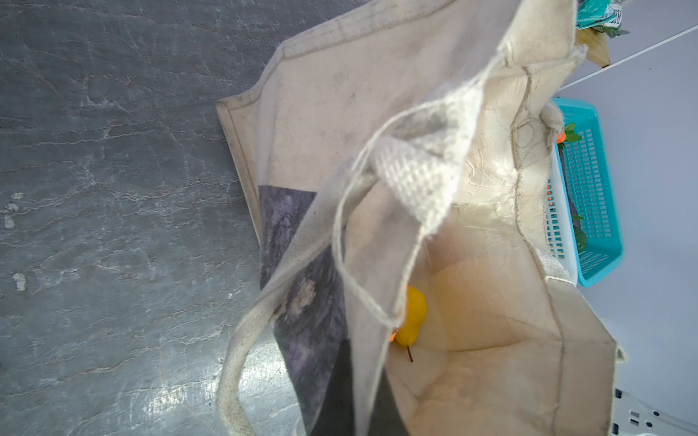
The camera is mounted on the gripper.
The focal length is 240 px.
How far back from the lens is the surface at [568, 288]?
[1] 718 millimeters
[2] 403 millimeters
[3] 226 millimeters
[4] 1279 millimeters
[3]
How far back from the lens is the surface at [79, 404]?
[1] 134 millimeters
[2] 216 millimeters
[2]
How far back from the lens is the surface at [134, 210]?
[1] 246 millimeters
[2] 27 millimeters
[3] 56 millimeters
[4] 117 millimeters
[1]
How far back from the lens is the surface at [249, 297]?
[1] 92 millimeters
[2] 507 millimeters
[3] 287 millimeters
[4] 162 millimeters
[3]
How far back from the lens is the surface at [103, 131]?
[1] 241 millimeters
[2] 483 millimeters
[1]
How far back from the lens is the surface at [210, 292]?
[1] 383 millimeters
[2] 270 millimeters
[2]
